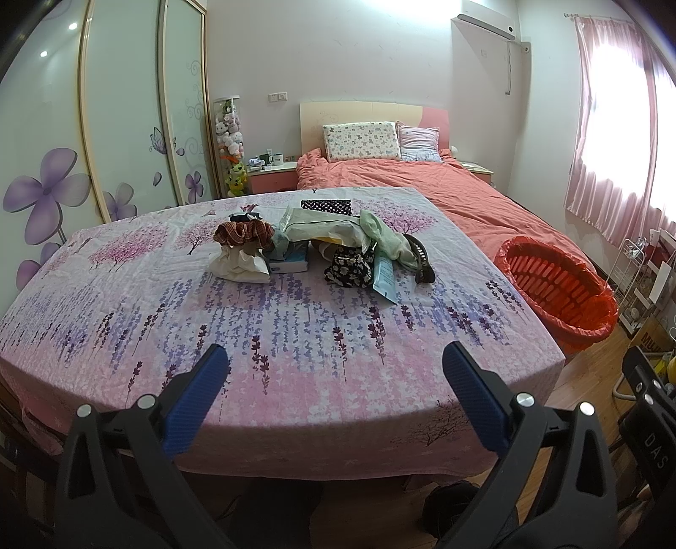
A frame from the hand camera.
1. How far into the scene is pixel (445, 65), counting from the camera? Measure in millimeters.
1838 millimeters
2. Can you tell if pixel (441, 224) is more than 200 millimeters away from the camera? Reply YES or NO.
YES
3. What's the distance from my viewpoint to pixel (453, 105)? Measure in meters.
2.111 meters
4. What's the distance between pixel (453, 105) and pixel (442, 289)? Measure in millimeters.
2779 millimeters
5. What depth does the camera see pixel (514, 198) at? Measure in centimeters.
265.3 centimeters
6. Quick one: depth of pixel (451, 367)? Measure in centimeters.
10.2 centimeters
